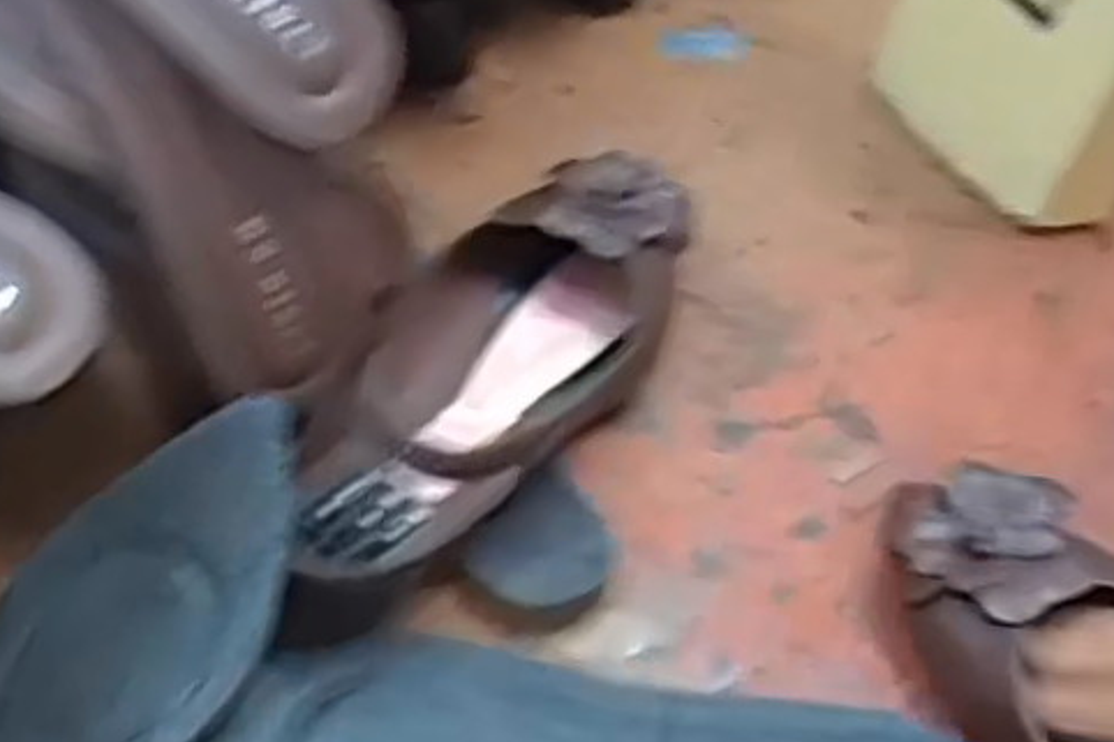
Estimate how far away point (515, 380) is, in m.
0.480
